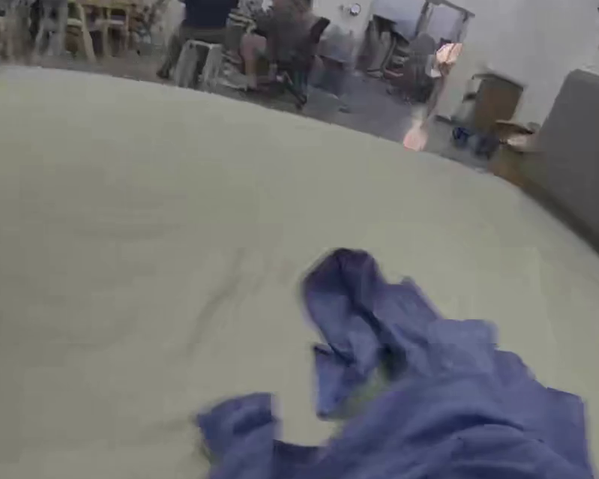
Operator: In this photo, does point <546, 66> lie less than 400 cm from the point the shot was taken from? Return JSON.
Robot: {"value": false}
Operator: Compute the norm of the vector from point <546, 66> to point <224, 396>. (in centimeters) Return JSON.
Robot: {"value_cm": 888.6}
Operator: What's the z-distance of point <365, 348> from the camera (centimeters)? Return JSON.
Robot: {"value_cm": 38.2}
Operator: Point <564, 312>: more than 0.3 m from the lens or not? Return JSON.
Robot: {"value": true}
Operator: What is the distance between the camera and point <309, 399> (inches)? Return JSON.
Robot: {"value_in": 13.1}
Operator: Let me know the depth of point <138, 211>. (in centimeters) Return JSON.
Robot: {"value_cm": 53.6}
